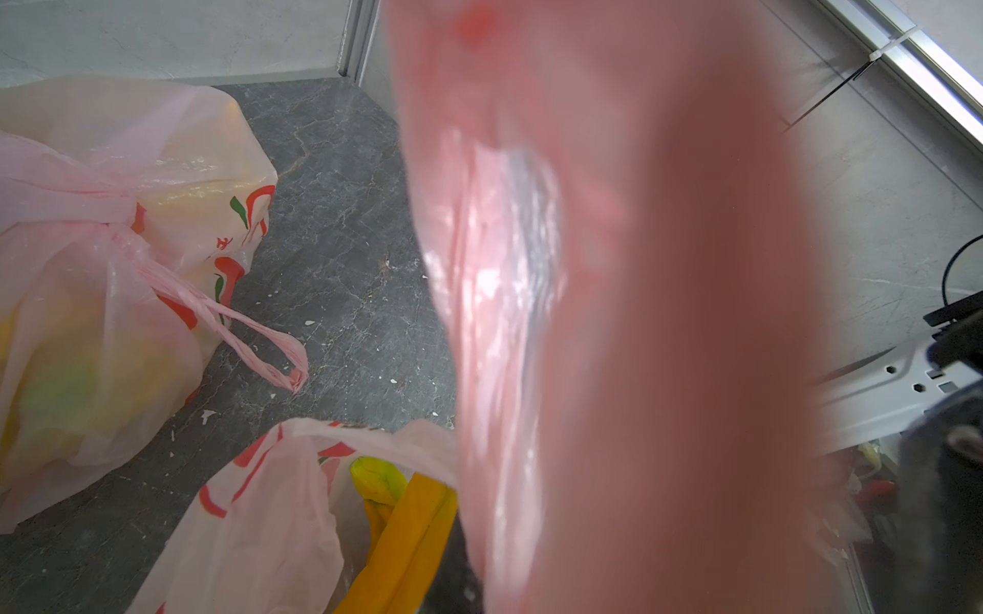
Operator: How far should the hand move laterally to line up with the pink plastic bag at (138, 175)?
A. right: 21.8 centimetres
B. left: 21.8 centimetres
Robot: B. left: 21.8 centimetres
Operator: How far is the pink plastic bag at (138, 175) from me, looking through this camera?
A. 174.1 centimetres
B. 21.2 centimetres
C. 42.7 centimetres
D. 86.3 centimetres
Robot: B. 21.2 centimetres
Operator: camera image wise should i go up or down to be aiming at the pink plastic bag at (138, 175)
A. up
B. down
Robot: A. up
